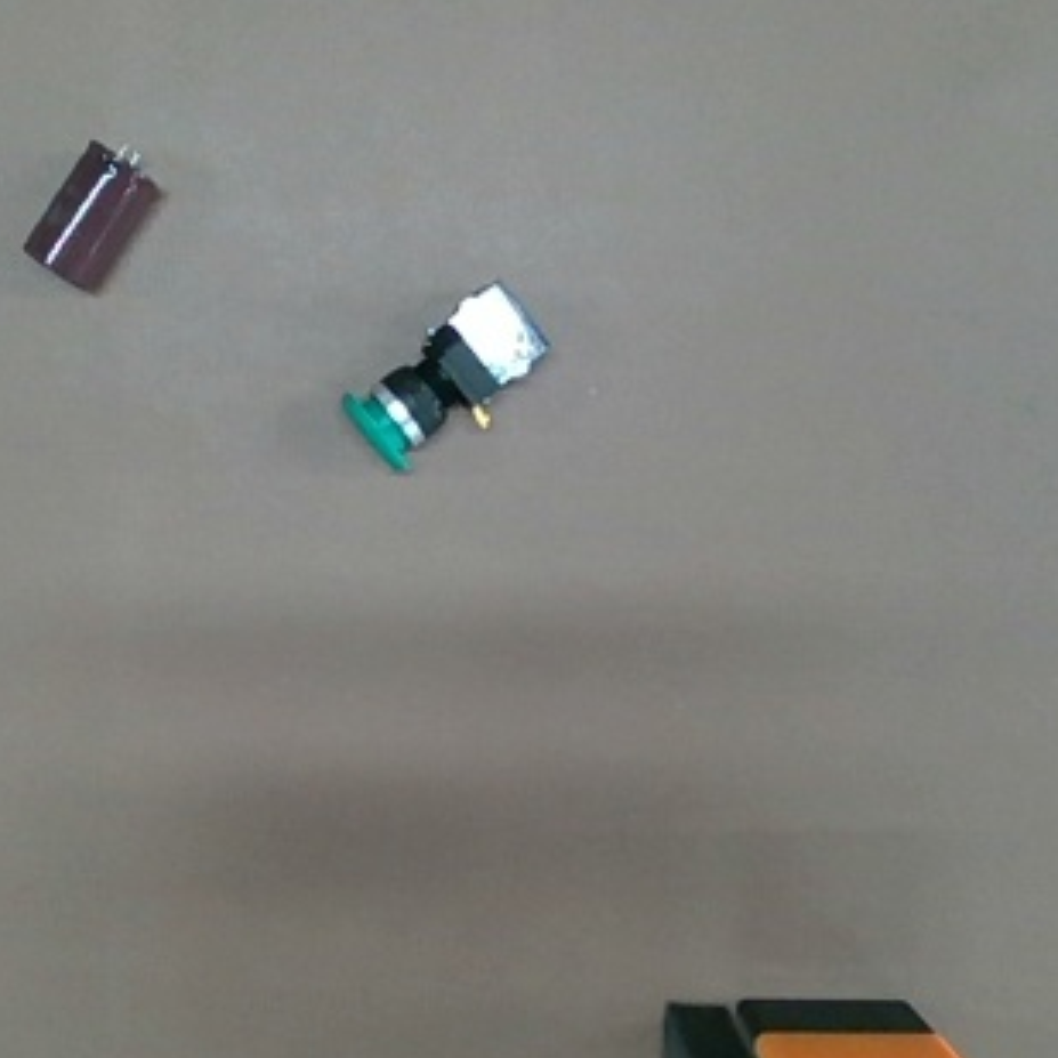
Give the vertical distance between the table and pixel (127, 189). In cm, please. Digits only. 2.1
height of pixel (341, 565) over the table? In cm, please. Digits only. 0.0
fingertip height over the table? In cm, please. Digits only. 38.7
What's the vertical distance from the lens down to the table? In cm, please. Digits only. 54.3
